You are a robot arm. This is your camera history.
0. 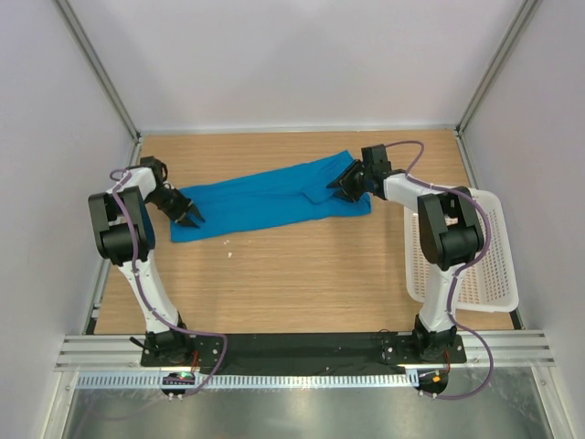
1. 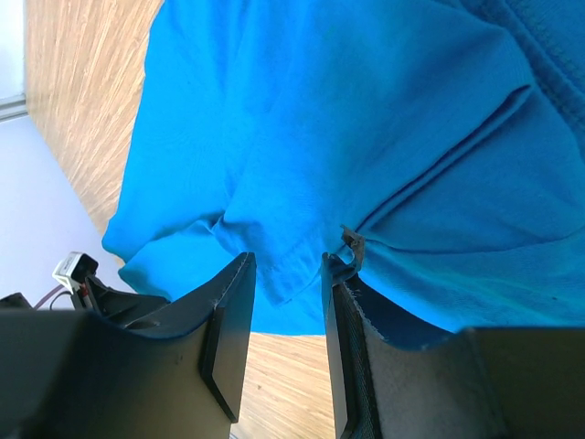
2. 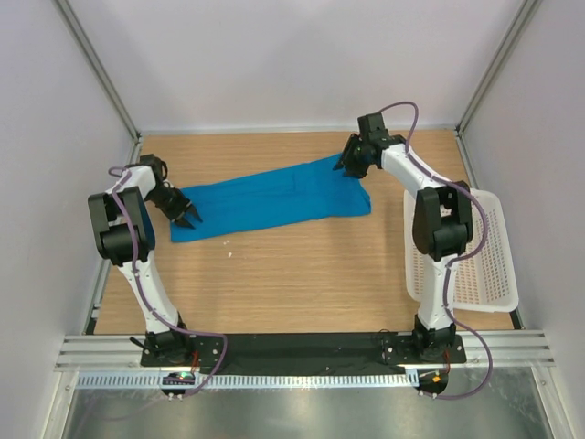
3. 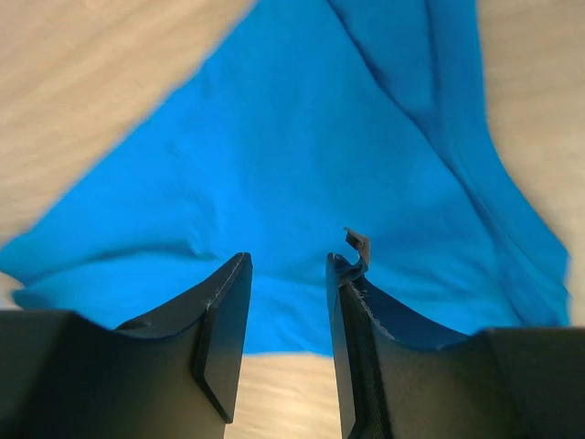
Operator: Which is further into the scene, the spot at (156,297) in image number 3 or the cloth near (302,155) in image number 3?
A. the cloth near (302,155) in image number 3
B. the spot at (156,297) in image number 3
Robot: B
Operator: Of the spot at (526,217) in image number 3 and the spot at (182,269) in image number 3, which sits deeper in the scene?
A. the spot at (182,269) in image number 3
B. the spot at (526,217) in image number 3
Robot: A
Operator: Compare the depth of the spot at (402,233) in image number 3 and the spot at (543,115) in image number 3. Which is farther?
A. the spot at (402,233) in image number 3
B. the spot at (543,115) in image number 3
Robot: A
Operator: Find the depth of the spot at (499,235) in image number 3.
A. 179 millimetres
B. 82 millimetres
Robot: A
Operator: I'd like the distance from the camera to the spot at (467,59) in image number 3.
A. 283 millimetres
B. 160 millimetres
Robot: B
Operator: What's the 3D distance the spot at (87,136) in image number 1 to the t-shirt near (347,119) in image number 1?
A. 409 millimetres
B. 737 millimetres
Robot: A
